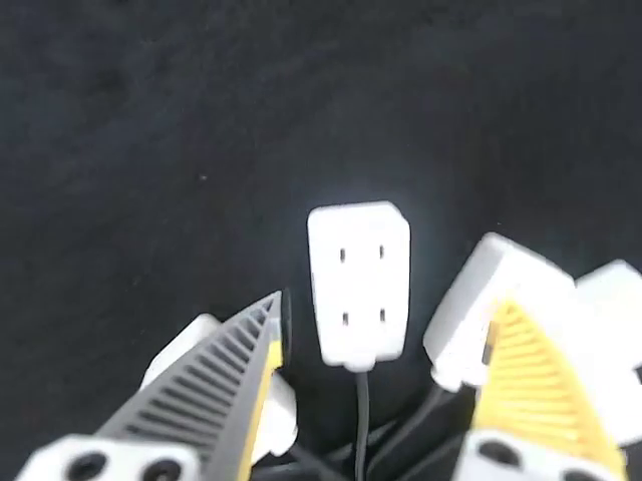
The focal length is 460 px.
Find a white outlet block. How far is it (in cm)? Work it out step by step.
Pixel: (359, 241)
Edges: (313, 290), (408, 284)
Apparent size = √((408 − 313)² + (290 − 284)²) = 95 px
Actual size ≈ 3.0 cm
Depth = focal length × actual size / apparent size = 460 × 3.0 / 95 = 14.5 cm
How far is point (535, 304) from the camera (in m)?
0.150
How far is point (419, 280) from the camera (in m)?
0.163
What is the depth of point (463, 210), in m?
0.155
